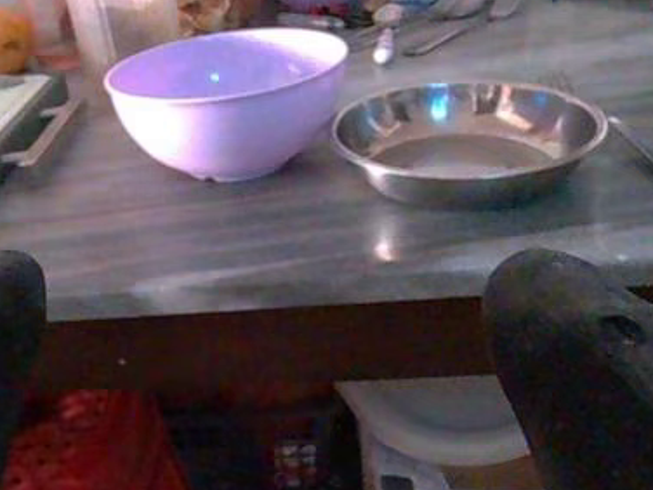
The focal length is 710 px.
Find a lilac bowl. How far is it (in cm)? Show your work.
Position in the image: (221, 106)
Edge pixels: (120, 118), (338, 94)
Size in the image = √((338 - 120)² + (118 - 94)²) = 219 px
Real size ≈ 11.8 cm
Distance from the camera = focal length · real size / size in the image = 710 · 11.8 / 219 = 38.3 cm
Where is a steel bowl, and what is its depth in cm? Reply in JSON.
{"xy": [464, 145], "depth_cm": 39.3}
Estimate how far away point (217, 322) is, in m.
0.33
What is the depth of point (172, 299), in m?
0.32
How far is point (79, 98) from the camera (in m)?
0.55
